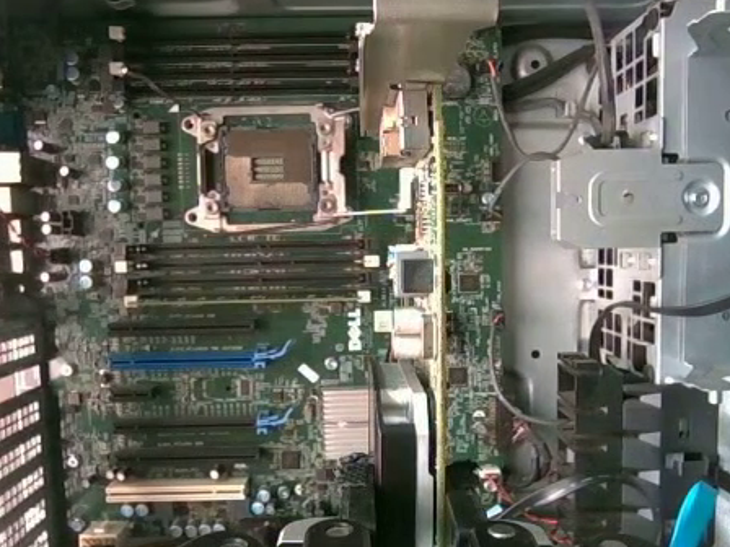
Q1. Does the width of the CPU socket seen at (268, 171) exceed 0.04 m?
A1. yes

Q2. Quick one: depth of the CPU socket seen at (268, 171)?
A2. around 39.0 cm

